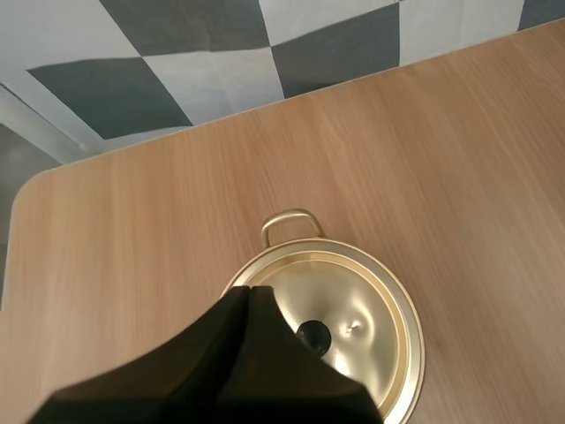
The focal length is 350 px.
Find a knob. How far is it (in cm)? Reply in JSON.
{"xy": [312, 336], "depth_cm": 25.6}
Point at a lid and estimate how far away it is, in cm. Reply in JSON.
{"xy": [362, 327], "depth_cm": 29.3}
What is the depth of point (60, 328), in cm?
38.3
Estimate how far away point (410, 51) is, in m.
0.436
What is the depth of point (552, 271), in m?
0.326
